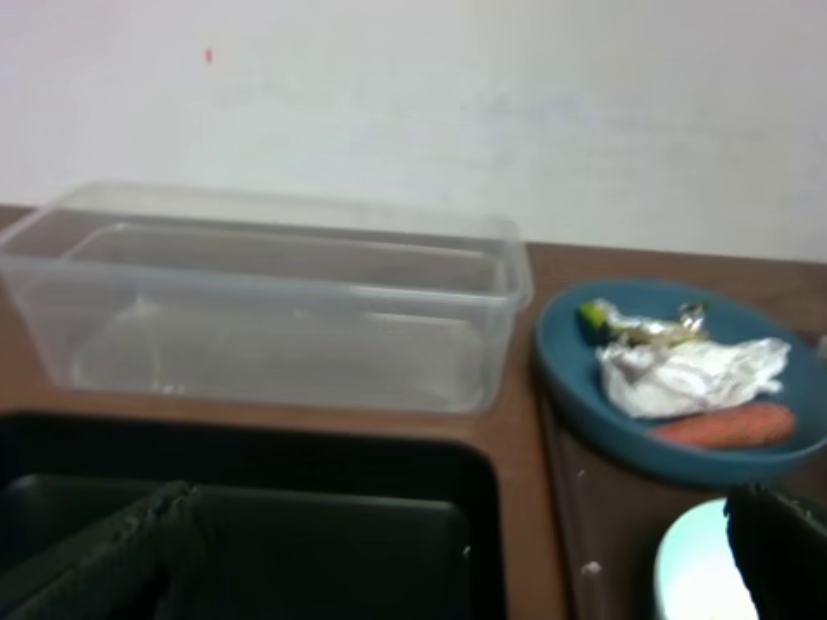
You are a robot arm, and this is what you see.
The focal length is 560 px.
Query: Because of the blue plate at pixel (645, 298), which side of the frame is the risky lane, right or left?
Result: right
Query: Would a gripper starting at the left edge of the image have less or more risk of hitting the blue plate at pixel (645, 298) than one at the right edge?
Result: less
